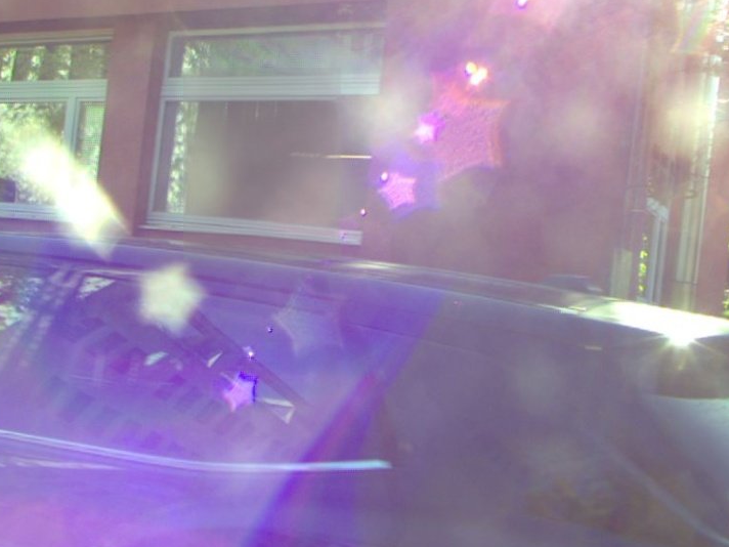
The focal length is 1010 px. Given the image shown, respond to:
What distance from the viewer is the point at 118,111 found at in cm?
972

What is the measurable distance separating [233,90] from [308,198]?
131cm

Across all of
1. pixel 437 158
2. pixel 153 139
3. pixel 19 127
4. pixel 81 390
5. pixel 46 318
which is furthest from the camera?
pixel 19 127

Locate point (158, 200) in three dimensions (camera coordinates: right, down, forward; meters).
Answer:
(-2.04, -0.69, 9.84)

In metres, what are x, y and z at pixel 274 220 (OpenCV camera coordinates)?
(-0.83, -0.46, 9.17)

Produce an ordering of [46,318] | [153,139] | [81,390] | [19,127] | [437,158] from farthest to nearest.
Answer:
1. [19,127]
2. [153,139]
3. [437,158]
4. [81,390]
5. [46,318]

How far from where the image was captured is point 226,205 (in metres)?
9.39

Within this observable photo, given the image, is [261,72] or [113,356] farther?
[261,72]

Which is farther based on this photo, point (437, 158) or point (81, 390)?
point (437, 158)

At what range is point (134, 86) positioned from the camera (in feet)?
31.7

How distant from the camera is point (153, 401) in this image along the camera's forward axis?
266 cm

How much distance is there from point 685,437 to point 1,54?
1145 cm

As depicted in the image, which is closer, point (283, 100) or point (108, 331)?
point (108, 331)

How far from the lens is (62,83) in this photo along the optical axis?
10338 millimetres

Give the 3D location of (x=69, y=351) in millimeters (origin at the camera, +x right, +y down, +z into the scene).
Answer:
(-690, 176, 2301)

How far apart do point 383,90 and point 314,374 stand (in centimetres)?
535

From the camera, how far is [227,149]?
31.0 ft

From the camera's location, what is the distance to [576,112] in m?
9.77

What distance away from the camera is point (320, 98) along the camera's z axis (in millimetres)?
8972

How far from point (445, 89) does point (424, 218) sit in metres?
0.99

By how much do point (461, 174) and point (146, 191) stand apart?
10.9ft

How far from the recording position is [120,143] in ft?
31.8

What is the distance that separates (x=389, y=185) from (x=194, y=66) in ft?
8.96
